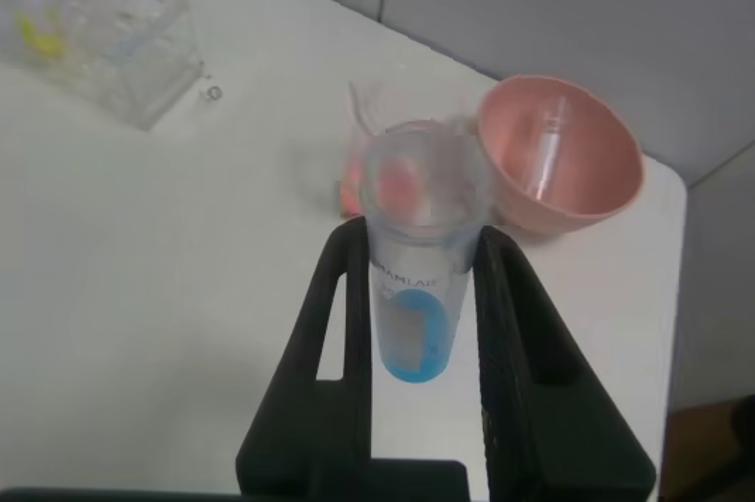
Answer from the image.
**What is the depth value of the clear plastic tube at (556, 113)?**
0.424 meters

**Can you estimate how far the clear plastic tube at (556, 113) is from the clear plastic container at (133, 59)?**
0.360 meters

